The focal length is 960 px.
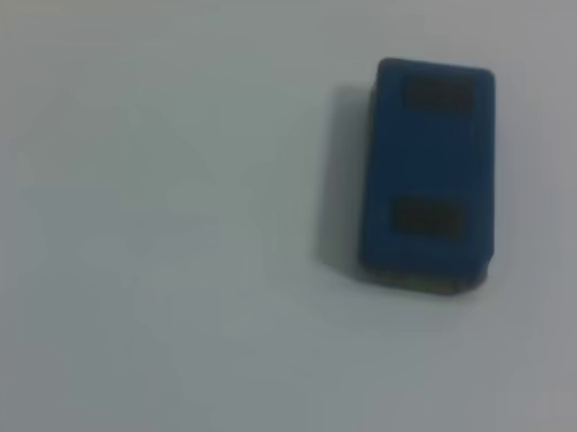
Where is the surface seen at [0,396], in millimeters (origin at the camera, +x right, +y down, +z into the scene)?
(-121, 76, 398)

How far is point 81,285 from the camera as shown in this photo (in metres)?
0.425

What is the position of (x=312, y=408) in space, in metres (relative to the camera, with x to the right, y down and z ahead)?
(0.010, 0.081, 0.405)

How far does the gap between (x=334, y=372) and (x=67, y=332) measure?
0.117 metres

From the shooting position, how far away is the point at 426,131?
1.464 ft

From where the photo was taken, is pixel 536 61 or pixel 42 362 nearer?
pixel 42 362

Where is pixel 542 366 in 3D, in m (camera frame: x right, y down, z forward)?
(0.108, 0.064, 0.421)

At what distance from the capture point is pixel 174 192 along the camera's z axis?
0.450m

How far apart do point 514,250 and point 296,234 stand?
9.8cm

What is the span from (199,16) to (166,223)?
0.119 metres

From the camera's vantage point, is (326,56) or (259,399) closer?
(259,399)

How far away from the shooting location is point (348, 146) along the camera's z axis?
0.468 m

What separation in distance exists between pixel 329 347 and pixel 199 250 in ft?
0.242

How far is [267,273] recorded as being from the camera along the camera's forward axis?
1.423 ft

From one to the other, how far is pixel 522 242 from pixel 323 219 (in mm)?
90

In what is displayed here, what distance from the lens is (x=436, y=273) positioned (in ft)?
1.385

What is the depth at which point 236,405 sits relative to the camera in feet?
1.321

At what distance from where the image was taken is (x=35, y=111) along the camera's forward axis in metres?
0.465

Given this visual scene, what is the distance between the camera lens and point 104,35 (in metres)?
0.488

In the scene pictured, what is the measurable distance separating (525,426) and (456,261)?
0.243ft

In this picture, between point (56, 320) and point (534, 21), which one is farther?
point (534, 21)
